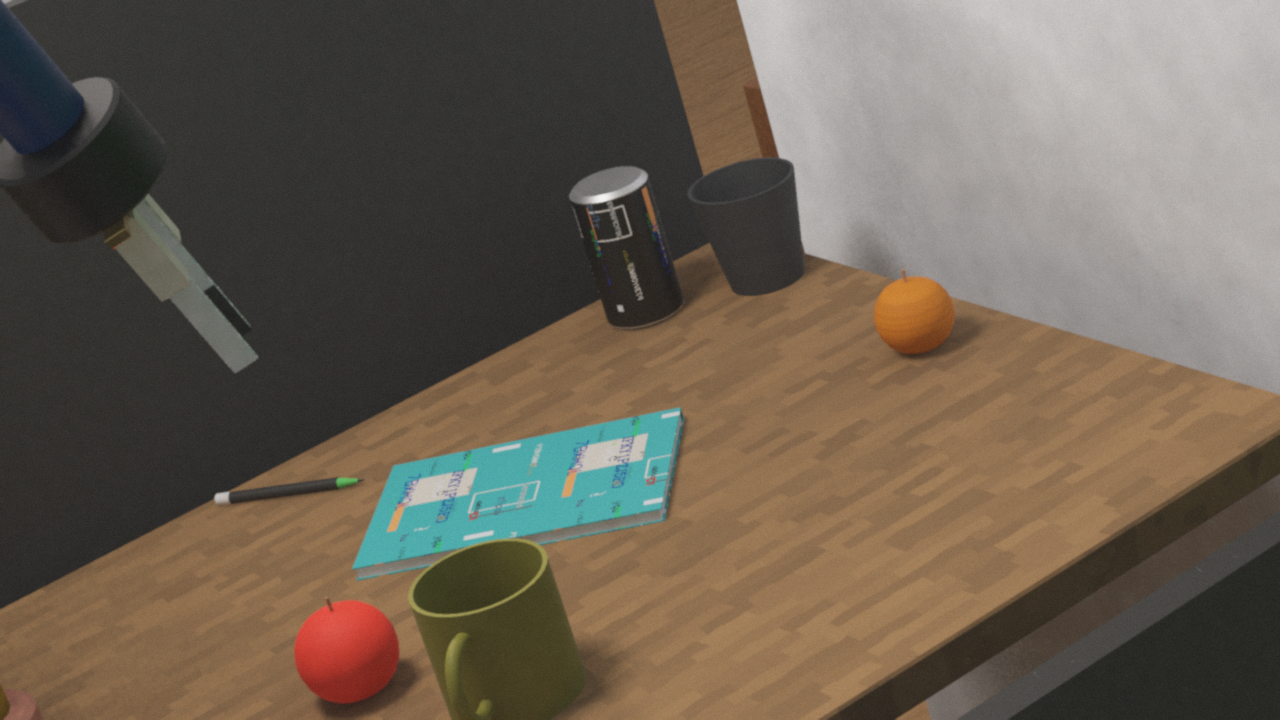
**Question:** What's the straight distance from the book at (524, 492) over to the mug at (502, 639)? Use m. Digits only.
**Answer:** 0.31

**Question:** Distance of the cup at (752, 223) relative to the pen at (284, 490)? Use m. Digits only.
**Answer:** 0.43

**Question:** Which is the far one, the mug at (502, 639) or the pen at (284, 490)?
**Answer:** pen

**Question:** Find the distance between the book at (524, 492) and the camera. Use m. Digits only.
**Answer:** 1.84

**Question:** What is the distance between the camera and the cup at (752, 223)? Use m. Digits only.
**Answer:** 2.04

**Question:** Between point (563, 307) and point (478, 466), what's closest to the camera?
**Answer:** point (478, 466)

